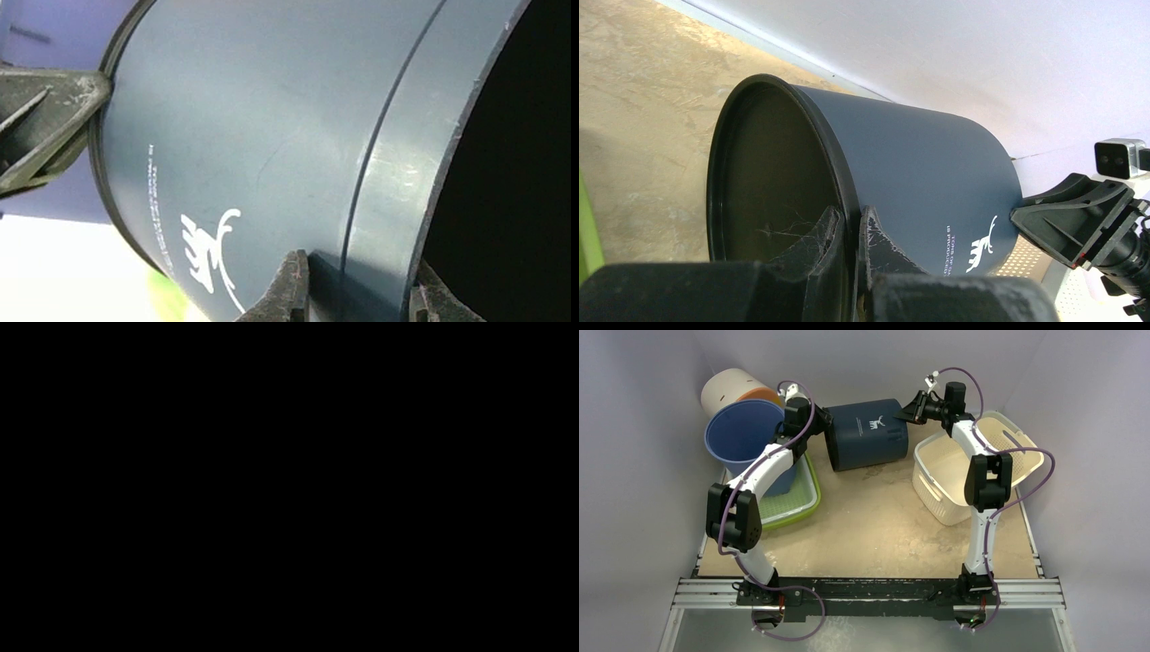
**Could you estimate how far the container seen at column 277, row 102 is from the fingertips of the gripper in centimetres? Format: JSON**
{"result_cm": 5.0}

